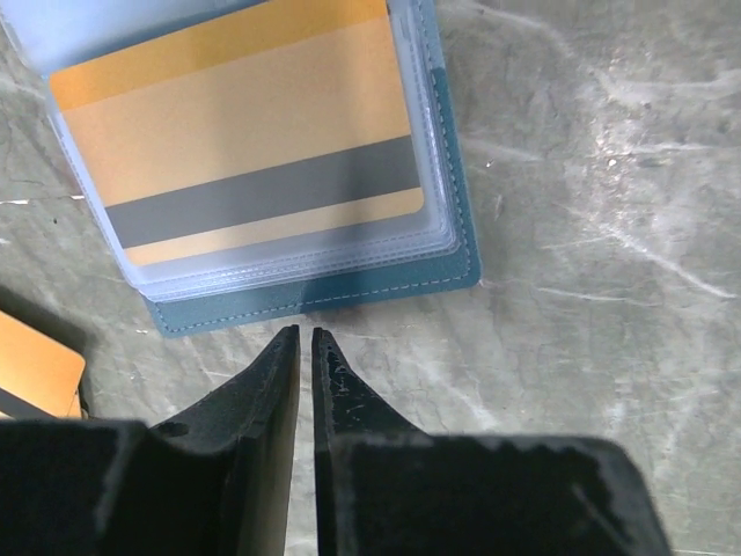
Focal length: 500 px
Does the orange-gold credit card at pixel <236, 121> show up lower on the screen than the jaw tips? No.
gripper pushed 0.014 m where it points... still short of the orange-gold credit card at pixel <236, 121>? Yes.
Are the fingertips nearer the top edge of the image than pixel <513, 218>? No.
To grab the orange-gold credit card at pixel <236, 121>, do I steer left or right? left
